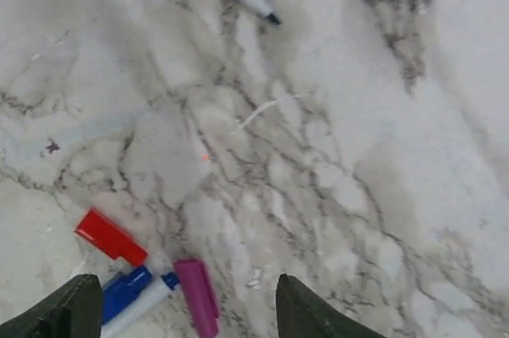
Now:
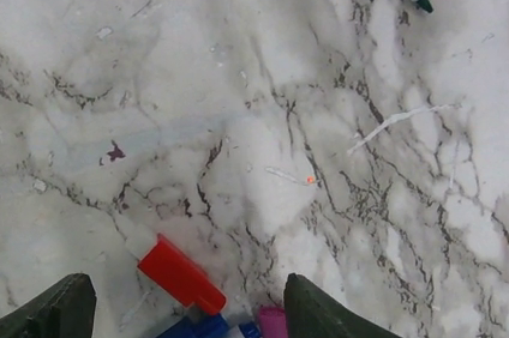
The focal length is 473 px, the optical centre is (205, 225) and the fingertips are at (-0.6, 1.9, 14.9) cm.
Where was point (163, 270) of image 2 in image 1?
[99, 236]
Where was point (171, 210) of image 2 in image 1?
[99, 188]
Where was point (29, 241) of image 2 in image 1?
out of view
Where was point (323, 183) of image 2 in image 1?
[216, 159]
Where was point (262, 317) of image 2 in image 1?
[177, 266]
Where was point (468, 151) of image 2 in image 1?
[326, 127]
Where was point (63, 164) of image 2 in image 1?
[13, 158]
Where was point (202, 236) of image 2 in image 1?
[125, 206]
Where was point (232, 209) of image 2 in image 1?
[146, 184]
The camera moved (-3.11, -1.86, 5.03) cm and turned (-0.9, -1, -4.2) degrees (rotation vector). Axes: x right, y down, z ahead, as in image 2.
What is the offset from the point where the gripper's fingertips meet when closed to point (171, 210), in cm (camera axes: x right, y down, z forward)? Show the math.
Match in image 1: (99, 188)
Lens distortion: small
Corrected for the turn = (99, 188) rotated by (0.9, 1, 4.2) degrees = (111, 173)
Parallax in x = 111 - 171 = -60 px
Pixels from centre = 111 - 205 = -94 px
Depth = (focal length * move right - pixels from centre * move ahead) / parallax = (473 * (-3.11) - (-94) * 5.03) / (-60) = (-1471.03 - (-472.82)) / (-60) = -998.21 / (-60) = 16.6 cm
Right of the camera = (x - centre x) * depth / focal length = (171 - 205) * 16.6 / 473 = -1.2 cm
Down from the camera = (y - centre y) * depth / focal length = (210 - 225) * 16.6 / 473 = -0.5 cm
From the fingertips = (right, down, depth) - fingertips = (-1.2, -0.5, 16.6) - (-0.6, 1.9, 14.9) = (-0.6, -2.4, 1.7) cm
Is that point where the fingertips would close? no
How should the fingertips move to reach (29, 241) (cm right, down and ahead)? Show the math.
Match in image 1: out of view, so can't triangulate
Depth: about 16.5 cm
Right of the camera = (x - centre x) * depth / focal length = (29 - 205) * 16.5 / 473 = -6.1 cm
Down from the camera = (y - centre y) * depth / focal length = (241 - 225) * 16.5 / 473 = 0.6 cm
From the fingertips = (right, down, depth) - fingertips = (-6.1, 0.6, 16.5) - (-0.6, 1.9, 14.9) = (-5.5, -1.3, 1.6) cm
Is that point where the fingertips would close? no
